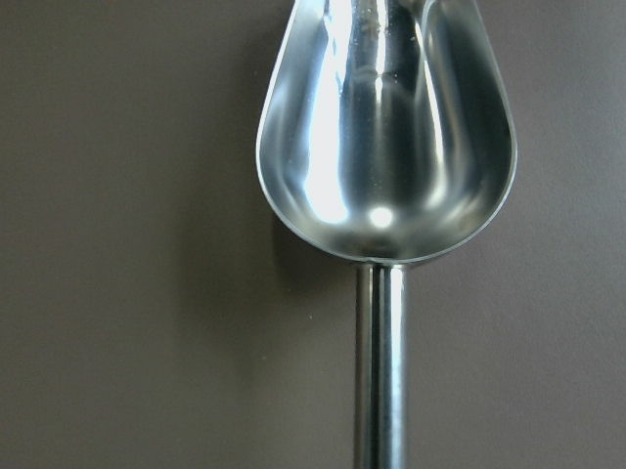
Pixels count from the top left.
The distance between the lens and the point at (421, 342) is 8 in.
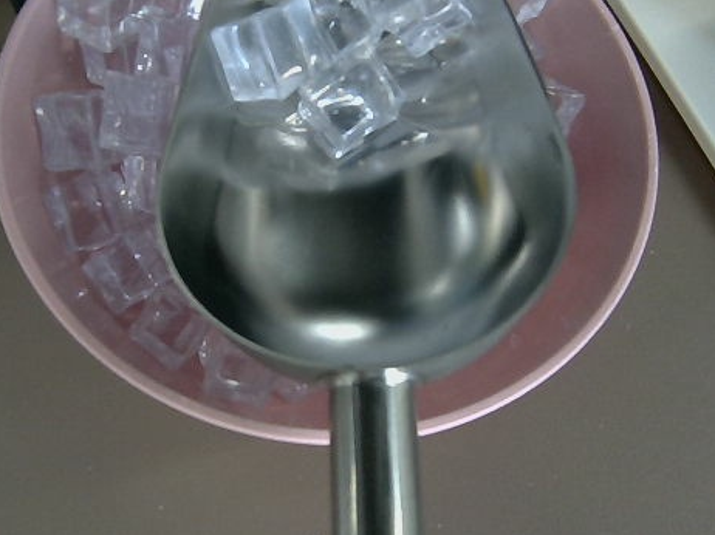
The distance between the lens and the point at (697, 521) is 11 in.
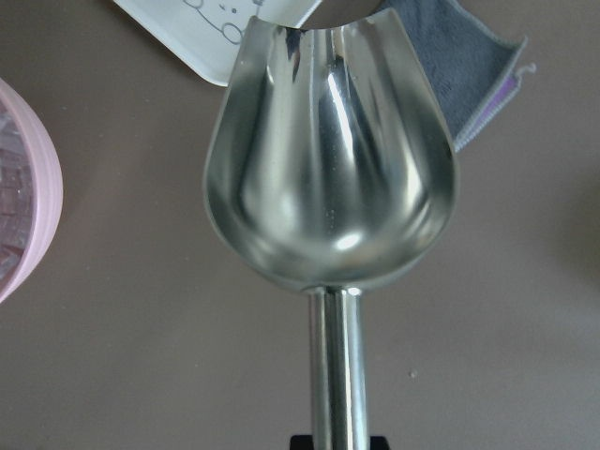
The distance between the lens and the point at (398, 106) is 5 in.
